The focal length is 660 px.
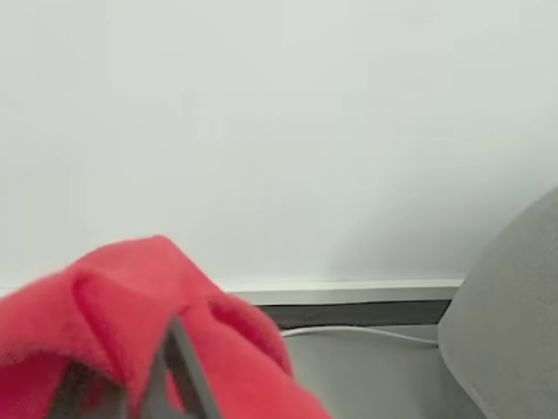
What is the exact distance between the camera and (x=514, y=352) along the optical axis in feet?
2.06

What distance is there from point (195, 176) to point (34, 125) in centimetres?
17.4

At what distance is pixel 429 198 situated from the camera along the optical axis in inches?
31.44

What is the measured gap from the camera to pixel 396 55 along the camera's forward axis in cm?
67.6

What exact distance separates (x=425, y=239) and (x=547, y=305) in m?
0.24

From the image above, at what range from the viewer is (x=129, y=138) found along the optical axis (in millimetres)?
608

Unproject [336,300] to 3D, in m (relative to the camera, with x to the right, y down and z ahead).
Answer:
(0.066, 0.108, 0.817)

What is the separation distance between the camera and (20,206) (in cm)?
59.5

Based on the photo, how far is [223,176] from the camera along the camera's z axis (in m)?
0.68

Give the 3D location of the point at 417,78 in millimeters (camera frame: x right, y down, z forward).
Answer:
(127, -123, 700)

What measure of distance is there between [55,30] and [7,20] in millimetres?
39

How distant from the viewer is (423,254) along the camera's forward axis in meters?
0.85

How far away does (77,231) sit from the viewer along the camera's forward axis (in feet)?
2.10

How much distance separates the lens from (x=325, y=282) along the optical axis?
813 millimetres

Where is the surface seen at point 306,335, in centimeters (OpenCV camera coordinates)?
(3.4, 15.4, 83.0)

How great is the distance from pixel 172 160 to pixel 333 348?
330 mm
